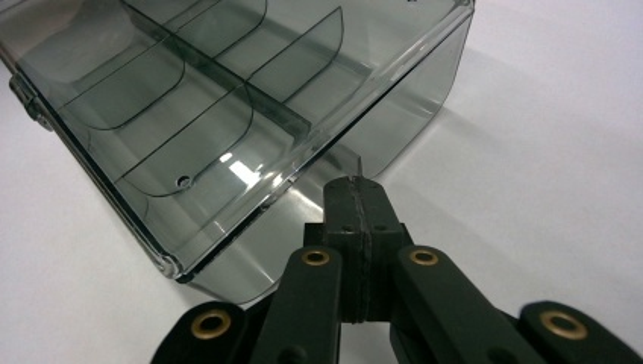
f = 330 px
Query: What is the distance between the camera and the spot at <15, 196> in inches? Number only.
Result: 7.8
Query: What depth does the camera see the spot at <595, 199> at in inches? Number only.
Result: 5.4
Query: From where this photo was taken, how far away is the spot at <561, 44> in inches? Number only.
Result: 7.3
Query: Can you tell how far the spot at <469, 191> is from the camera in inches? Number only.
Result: 5.9
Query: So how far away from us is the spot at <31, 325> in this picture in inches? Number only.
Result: 6.0
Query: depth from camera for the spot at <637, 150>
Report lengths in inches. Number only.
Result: 5.7
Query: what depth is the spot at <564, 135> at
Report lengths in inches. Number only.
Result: 6.1
